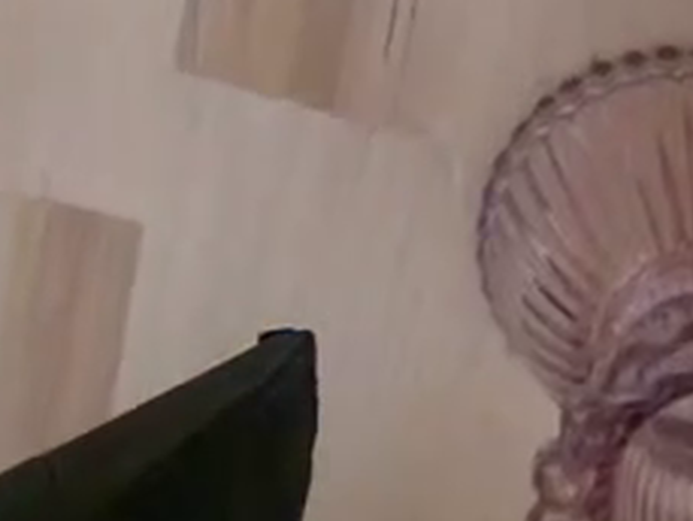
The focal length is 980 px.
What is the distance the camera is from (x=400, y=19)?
16.6 centimetres

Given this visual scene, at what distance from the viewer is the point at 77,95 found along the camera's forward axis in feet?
0.604

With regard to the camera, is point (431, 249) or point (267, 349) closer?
point (267, 349)

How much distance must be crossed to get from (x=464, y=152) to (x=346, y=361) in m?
0.046

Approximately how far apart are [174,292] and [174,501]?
0.369 feet

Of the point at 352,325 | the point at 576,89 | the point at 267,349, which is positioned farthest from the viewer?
the point at 352,325

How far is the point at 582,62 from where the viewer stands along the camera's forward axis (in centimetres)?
16.0

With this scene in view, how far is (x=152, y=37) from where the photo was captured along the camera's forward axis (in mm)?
178

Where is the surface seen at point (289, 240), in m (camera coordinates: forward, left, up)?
(0.183, 0.009, 0.004)

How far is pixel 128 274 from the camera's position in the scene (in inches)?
7.56

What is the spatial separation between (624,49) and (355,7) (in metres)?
0.046

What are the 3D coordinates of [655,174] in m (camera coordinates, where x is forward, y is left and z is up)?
(0.147, -0.048, 0.013)

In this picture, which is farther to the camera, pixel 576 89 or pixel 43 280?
pixel 43 280

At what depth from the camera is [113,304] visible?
0.195 m

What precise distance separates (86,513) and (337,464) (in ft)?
0.409

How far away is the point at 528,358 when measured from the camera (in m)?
0.169

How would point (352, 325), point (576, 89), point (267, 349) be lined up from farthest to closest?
point (352, 325) > point (576, 89) > point (267, 349)

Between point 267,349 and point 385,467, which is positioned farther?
point 385,467

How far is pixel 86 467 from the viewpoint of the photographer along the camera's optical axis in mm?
80

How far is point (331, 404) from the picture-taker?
19.1 cm

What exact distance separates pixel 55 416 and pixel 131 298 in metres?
0.030

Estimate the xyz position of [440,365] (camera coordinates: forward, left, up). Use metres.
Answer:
(0.183, -0.018, -0.019)

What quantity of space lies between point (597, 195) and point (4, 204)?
0.108m
